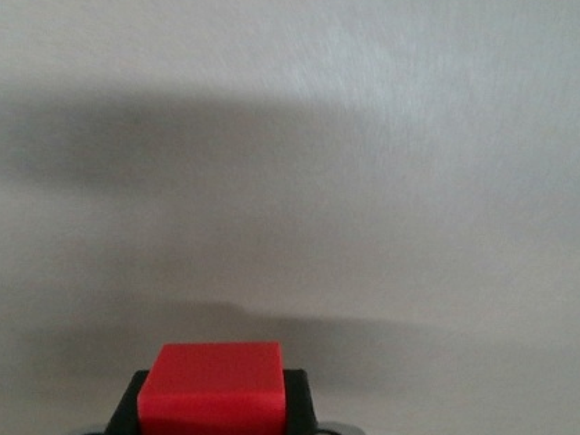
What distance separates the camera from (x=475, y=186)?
0.182m

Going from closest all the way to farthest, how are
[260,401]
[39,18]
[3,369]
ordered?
[260,401], [39,18], [3,369]

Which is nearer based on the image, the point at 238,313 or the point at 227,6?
the point at 227,6

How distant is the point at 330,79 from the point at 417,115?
3.1cm

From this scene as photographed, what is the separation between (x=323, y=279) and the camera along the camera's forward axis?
0.187 meters

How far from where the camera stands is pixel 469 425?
7.93 inches

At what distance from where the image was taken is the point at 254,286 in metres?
0.187

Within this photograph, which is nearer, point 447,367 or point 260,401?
point 260,401

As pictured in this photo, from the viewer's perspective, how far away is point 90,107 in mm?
171

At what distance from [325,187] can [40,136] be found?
96mm

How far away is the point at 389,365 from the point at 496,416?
45 millimetres

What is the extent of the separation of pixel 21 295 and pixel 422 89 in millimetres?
154

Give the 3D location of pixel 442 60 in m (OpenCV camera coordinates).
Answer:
(0.048, -0.050, 0.172)

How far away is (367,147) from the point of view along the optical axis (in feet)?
0.582

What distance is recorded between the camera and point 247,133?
175mm

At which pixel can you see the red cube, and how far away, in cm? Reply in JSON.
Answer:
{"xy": [213, 430], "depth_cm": 12.4}

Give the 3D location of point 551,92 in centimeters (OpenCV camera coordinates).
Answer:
(8.4, -4.0, 17.6)

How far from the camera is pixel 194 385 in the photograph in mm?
129
